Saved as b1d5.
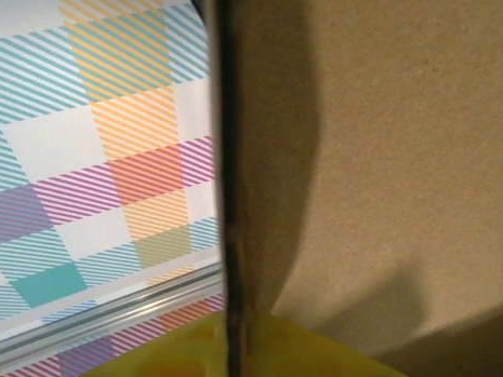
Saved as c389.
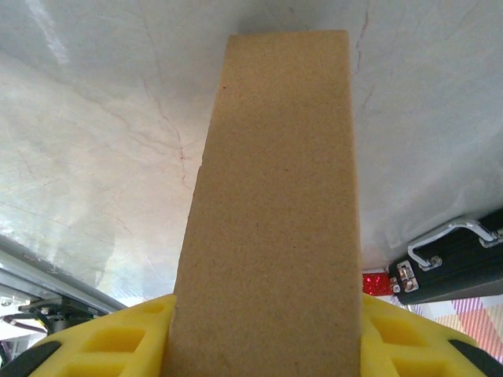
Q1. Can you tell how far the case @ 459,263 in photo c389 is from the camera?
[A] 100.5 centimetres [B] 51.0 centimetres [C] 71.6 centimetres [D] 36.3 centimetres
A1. [D] 36.3 centimetres

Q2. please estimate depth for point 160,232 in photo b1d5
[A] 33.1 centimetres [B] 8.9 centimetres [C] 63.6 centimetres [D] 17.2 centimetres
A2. [C] 63.6 centimetres

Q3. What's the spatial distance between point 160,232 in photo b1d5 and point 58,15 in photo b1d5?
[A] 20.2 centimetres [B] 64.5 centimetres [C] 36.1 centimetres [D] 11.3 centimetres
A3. [C] 36.1 centimetres

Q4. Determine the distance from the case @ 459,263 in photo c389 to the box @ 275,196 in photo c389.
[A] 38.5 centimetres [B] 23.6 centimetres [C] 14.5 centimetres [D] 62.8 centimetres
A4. [A] 38.5 centimetres

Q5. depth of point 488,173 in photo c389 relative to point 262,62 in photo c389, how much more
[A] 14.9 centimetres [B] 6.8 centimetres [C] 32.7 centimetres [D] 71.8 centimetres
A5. [A] 14.9 centimetres

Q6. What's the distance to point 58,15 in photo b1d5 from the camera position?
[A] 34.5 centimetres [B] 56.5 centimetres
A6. [A] 34.5 centimetres

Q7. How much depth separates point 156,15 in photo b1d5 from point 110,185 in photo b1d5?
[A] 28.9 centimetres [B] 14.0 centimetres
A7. [B] 14.0 centimetres

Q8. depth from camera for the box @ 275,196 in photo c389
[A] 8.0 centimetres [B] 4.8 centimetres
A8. [A] 8.0 centimetres

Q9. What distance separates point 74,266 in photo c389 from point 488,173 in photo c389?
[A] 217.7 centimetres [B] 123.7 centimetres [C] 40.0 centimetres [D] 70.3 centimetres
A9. [C] 40.0 centimetres

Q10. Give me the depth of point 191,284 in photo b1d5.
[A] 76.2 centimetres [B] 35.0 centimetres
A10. [A] 76.2 centimetres

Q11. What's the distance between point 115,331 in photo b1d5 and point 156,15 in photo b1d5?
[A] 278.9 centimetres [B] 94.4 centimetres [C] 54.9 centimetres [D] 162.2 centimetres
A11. [C] 54.9 centimetres

